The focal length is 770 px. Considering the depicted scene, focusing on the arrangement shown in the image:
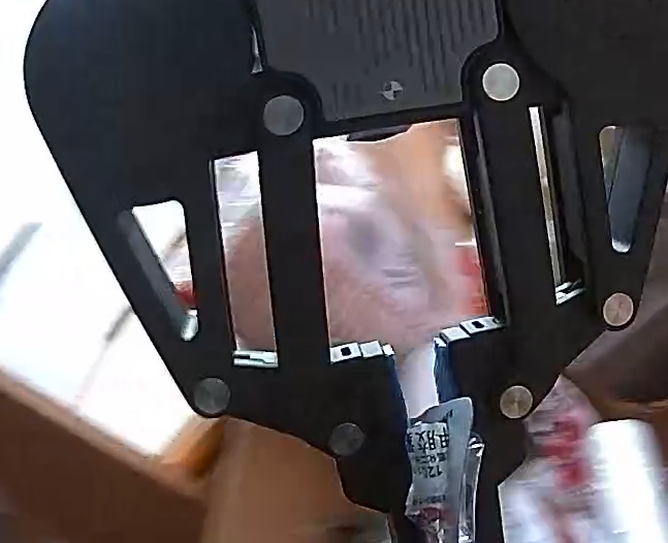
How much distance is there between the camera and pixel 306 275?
128 millimetres

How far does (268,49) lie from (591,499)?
0.273 metres

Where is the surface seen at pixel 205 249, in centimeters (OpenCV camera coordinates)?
(-2.0, -0.4, 12.2)

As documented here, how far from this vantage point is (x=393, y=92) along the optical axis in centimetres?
12.3

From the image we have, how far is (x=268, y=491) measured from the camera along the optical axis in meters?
0.324

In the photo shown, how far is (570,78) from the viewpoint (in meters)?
0.122

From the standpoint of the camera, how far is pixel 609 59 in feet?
0.399

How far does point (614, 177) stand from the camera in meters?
0.137

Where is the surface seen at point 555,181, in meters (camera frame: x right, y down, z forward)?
(0.039, -0.017, 0.135)

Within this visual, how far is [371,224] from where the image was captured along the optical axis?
0.351 metres

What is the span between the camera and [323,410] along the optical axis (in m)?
0.134

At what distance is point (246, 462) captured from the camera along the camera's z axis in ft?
1.078

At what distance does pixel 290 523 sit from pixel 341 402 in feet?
0.671

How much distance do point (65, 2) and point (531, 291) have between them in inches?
3.68

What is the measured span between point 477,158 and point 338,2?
35 millimetres

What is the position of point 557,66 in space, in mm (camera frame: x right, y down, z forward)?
(36, -35, 121)

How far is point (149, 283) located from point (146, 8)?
0.043 metres
